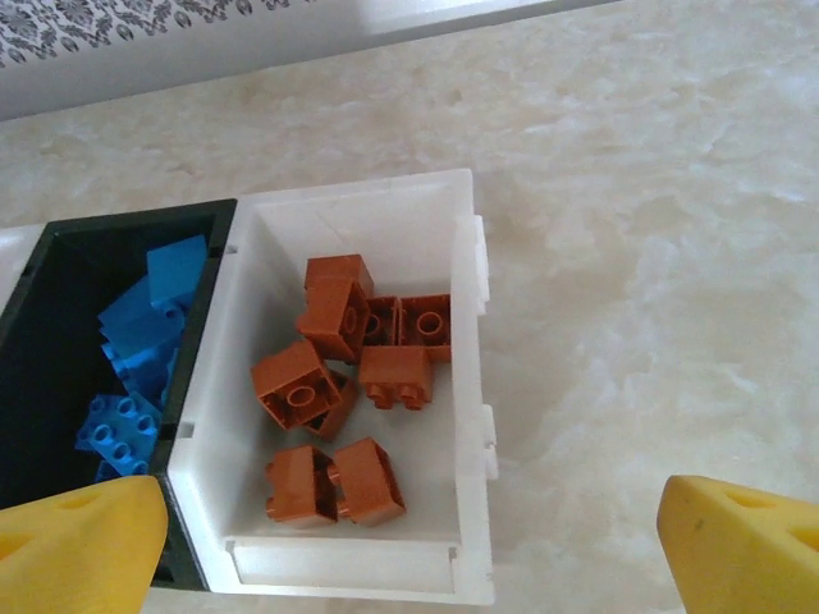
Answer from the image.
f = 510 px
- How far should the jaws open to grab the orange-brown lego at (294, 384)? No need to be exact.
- 33mm
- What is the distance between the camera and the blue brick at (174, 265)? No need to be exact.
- 258mm
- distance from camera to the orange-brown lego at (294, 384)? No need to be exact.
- 231mm
